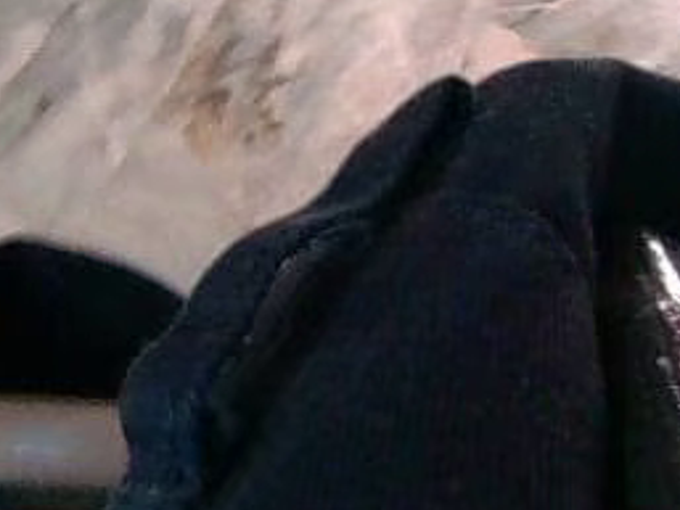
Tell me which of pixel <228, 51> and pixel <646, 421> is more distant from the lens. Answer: Pixel <228, 51>.
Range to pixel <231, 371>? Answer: 6.8 centimetres.
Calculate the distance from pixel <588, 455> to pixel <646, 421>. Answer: 0.4 centimetres.
